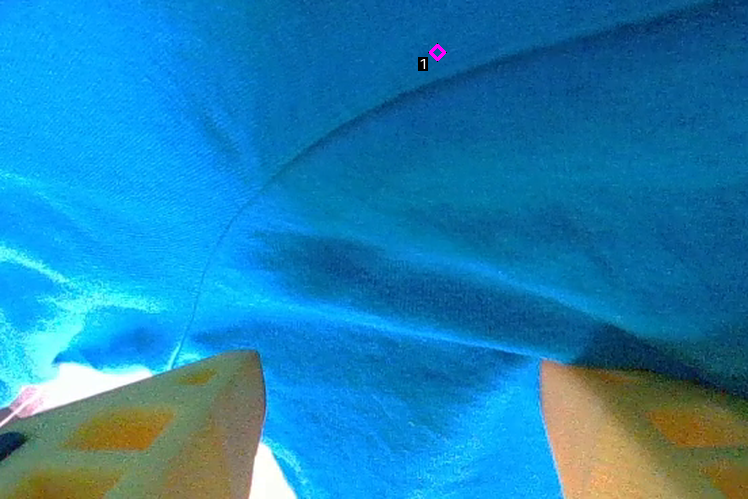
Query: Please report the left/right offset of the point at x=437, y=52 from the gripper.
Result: 0.4 cm to the right
